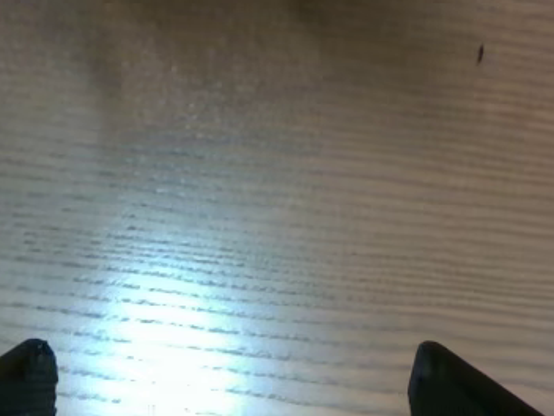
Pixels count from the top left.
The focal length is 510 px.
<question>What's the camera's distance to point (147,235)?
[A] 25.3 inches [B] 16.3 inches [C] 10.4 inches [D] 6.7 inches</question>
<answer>[D] 6.7 inches</answer>
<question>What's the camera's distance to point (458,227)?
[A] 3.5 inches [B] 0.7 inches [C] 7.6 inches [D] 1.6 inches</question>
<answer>[C] 7.6 inches</answer>
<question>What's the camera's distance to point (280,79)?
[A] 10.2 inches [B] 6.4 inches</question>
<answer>[B] 6.4 inches</answer>
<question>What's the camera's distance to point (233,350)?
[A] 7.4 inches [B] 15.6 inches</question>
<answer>[A] 7.4 inches</answer>
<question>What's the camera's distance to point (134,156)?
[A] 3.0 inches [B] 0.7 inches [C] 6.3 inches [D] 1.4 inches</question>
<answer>[C] 6.3 inches</answer>
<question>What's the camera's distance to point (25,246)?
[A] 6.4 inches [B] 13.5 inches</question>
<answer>[A] 6.4 inches</answer>
